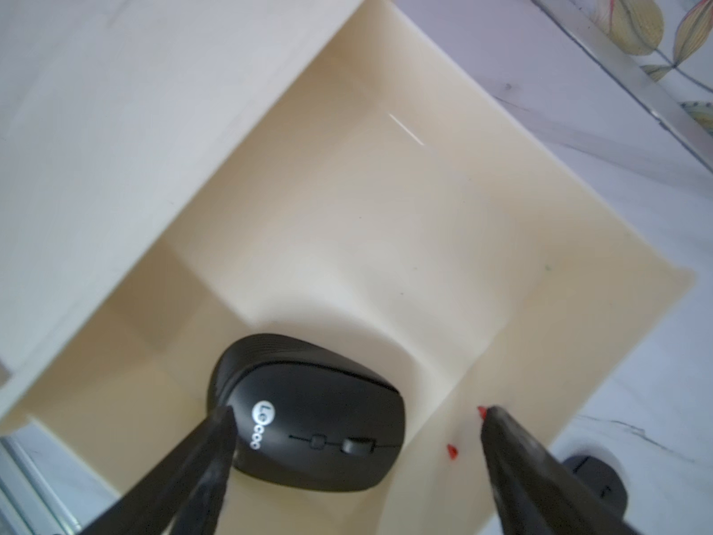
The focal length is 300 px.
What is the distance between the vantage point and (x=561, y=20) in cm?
31.0

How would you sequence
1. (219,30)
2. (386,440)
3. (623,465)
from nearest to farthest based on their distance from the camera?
1. (219,30)
2. (386,440)
3. (623,465)

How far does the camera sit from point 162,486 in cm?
6.6

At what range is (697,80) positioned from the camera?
0.288m

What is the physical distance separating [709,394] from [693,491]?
3.36 inches

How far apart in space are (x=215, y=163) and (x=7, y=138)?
0.237 ft

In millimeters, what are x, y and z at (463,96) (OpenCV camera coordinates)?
(41, -61, 113)

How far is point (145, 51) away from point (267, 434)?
0.478ft

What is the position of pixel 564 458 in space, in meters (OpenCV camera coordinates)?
(0.201, 0.172, 0.294)

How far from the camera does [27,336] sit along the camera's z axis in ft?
0.315

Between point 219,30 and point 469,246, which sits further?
point 469,246

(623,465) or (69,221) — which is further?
(623,465)

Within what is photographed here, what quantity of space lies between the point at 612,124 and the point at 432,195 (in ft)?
0.881

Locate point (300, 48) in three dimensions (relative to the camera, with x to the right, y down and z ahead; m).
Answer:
(-0.018, -0.065, 0.093)

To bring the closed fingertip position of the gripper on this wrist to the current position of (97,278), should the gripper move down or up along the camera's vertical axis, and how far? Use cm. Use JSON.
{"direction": "up", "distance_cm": 4.4}

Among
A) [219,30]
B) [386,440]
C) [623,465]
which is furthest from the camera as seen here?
[623,465]

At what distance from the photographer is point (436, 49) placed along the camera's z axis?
0.339 feet

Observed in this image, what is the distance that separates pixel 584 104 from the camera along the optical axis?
0.971ft

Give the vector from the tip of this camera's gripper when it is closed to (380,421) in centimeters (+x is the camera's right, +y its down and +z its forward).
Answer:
(1.1, 2.5, 5.6)

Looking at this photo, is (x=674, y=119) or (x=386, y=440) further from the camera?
(x=674, y=119)

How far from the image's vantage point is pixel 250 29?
9.4 cm

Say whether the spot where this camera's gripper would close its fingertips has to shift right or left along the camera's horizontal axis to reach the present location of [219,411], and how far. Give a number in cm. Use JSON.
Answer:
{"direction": "left", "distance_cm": 4.2}

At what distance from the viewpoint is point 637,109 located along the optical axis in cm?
29.2

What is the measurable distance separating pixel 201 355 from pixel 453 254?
148 mm

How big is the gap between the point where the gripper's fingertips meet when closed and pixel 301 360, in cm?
5.8

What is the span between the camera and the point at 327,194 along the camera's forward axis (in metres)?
0.162

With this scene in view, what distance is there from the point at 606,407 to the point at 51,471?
22.58 inches
